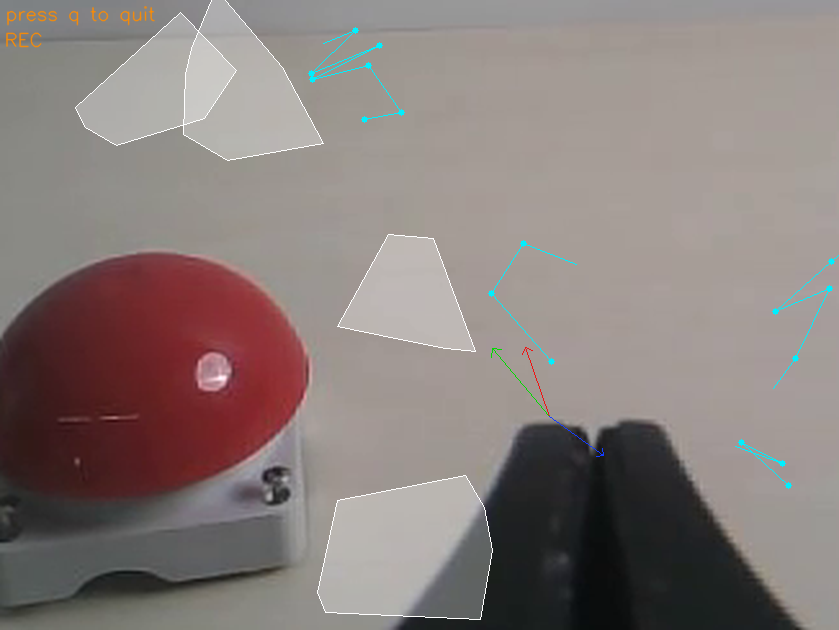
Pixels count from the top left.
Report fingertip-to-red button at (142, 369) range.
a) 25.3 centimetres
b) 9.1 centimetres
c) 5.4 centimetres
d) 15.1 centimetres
a
